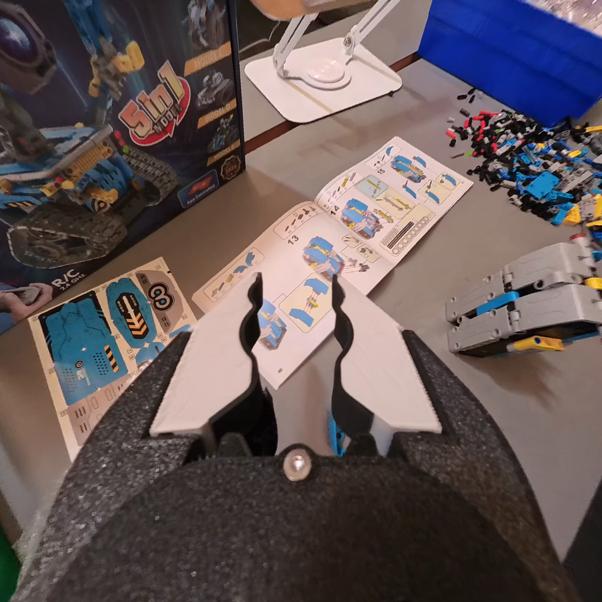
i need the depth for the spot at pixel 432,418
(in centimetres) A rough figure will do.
Looks like 6 centimetres.
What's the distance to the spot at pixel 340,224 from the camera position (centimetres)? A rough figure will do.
About 30 centimetres from the camera.
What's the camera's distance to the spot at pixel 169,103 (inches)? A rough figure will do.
Approximately 8 inches.
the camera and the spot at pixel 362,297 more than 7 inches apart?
no
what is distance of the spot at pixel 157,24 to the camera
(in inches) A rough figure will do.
I'd estimate 6 inches.
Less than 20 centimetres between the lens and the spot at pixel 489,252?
no
